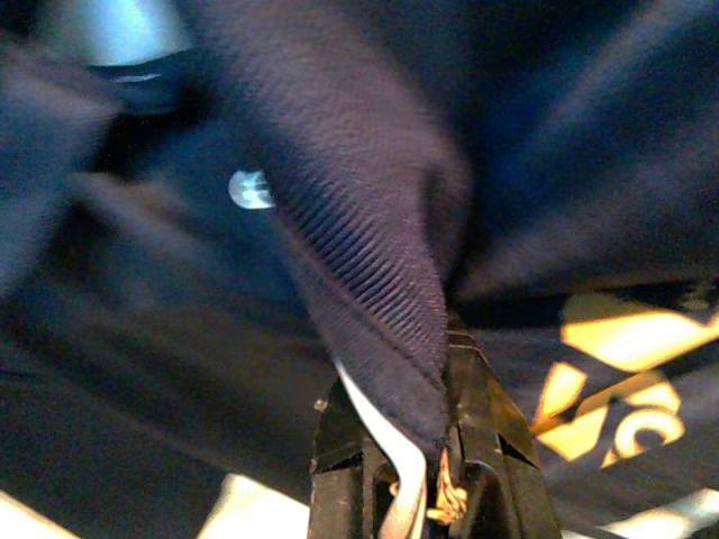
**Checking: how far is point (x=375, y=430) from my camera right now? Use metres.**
0.068 meters

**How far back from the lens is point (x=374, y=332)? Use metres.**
0.064 meters

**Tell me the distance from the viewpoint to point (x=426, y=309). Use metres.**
0.065 meters

